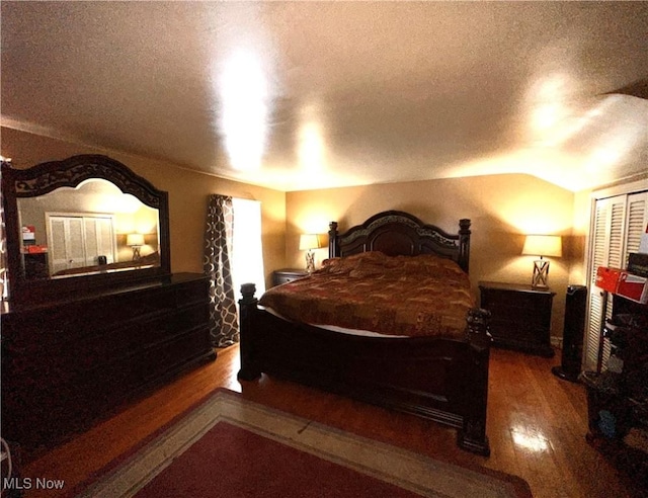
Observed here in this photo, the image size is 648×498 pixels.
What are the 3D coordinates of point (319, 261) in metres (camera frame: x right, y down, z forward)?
(-0.08, 0.22, 4.64)

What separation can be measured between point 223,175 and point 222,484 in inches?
127

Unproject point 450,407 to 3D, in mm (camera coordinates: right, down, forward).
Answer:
(884, 1111, 1845)

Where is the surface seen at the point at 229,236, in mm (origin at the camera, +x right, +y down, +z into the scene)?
(-1262, -169, 3508)

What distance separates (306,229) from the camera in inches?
188

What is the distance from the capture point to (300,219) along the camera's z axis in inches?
190

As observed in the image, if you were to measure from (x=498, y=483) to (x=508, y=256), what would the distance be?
2723 mm

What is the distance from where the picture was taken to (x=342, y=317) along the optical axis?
2191mm

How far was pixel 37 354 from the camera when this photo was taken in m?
1.71

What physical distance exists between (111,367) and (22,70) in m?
1.98

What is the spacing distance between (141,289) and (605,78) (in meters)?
3.31

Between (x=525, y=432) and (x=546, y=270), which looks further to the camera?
(x=546, y=270)

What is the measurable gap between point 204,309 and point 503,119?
10.5 ft

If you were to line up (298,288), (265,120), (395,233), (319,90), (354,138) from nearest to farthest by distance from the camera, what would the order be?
(319,90) < (265,120) < (354,138) < (298,288) < (395,233)

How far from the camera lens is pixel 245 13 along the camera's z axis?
2.92 feet

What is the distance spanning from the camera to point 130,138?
217 centimetres

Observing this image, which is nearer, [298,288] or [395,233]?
[298,288]

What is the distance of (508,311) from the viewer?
3.08m

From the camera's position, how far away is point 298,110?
1648 mm

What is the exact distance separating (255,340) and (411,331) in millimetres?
1484

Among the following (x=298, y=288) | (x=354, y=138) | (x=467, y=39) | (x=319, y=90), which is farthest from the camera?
(x=298, y=288)

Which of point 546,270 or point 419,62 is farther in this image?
point 546,270

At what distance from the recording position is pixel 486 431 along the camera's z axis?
6.22 ft
